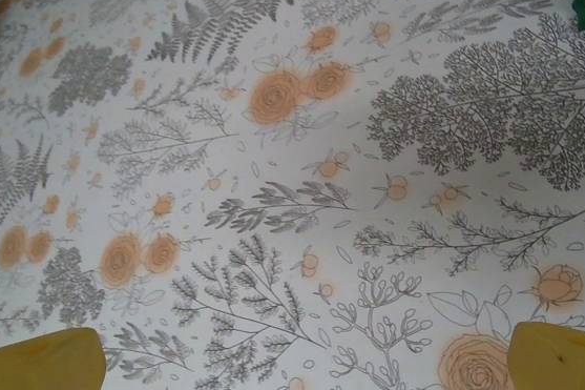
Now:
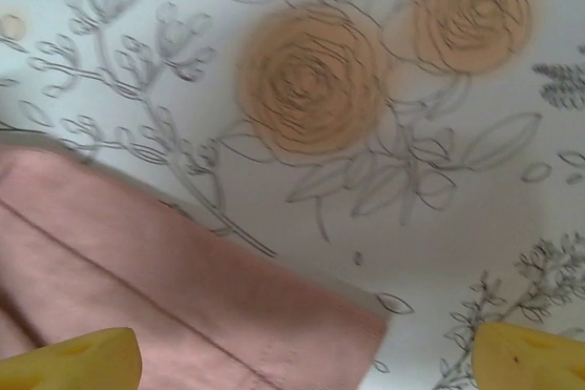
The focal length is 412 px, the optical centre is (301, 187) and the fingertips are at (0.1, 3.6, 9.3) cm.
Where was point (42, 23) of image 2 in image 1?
[343, 294]
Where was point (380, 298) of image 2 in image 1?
out of view
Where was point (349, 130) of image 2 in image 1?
out of view
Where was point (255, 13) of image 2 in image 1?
[458, 330]
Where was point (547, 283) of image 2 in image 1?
out of view
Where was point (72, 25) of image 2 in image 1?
[359, 301]
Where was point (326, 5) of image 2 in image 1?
[498, 340]
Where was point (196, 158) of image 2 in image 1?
out of view
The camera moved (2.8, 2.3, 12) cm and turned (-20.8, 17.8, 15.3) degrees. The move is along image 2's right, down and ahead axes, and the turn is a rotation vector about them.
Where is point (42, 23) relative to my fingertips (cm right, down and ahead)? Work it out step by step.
In image 1: (343, 294)
Lens distortion: small
Without the rotation = (343, 294) rotated by (20.8, -17.8, -15.3) degrees = (221, 145)
Disparity in x = 221 - 42 = 179 px
Pixels from centre = 221 - 301 = -80 px
Depth = (focal length · move right - pixels from centre · move ahead) / disparity = (412 · 2.8 - (-80) · 12) / 179 = (1153.6 - (-960)) / 179 = 2113.6 / 179 = 11.8 cm
Right of the camera = (x - centre x) · depth / focal length = (42 - 301) · 11.8 / 412 = -7.4 cm
Down from the camera = (y - centre y) · depth / focal length = (23 - 187) · 11.8 / 412 = -4.7 cm
From the fingertips = (right, down, depth) - fingertips = (-7.4, -4.7, 11.8) - (0.1, 3.6, 9.3) = (-7.5, -8.3, 2.5) cm
If I closed now, would that point be between the fingertips? no
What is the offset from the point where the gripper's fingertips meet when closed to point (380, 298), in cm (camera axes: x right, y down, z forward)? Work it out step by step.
In image 1: out of view, so can't triangulate
Depth ≈ 10.6 cm
Right of the camera = (x - centre x) · depth / focal length = (380 - 301) · 10.6 / 412 = 2.0 cm
Down from the camera = (y - centre y) · depth / focal length = (298 - 187) · 10.6 / 412 = 2.9 cm
From the fingertips = (right, down, depth) - fingertips = (2.0, 2.9, 10.6) - (0.1, 3.6, 9.3) = (1.9, -0.7, 1.3) cm
If I closed now, would that point be between the fingertips? maybe
